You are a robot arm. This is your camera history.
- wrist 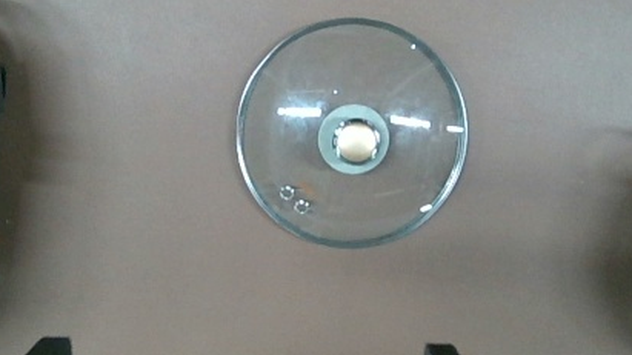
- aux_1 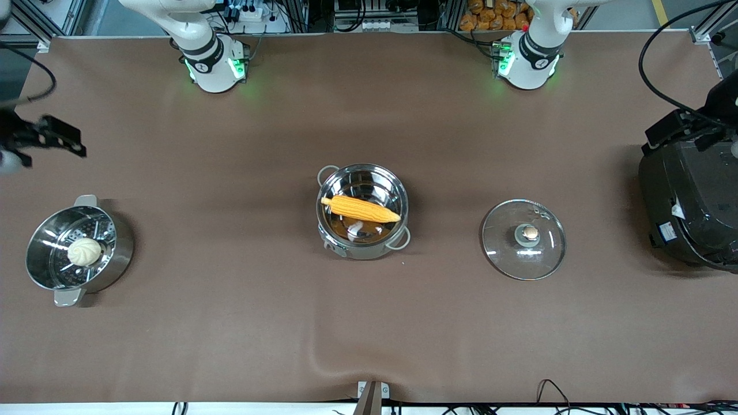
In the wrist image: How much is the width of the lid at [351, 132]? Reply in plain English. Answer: Just about 24.2 cm.
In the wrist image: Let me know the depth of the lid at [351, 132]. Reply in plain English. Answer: Roughly 57.6 cm from the viewpoint.
